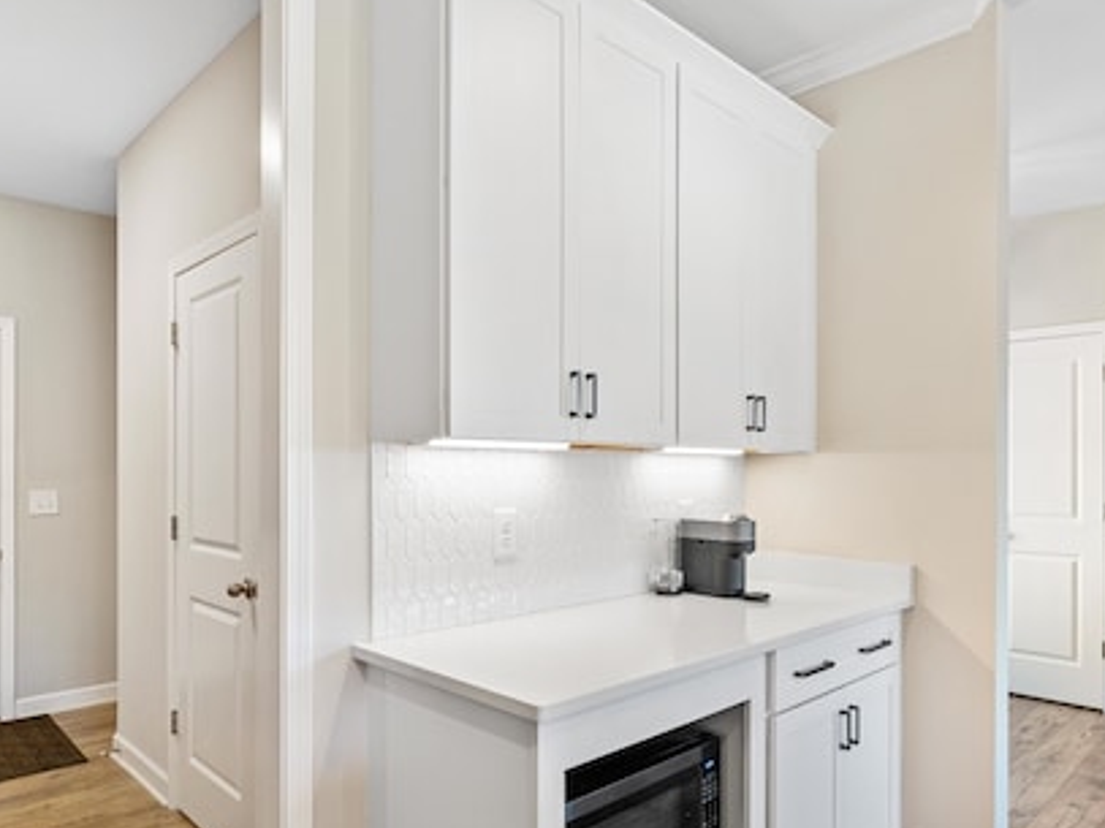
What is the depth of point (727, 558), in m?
2.670
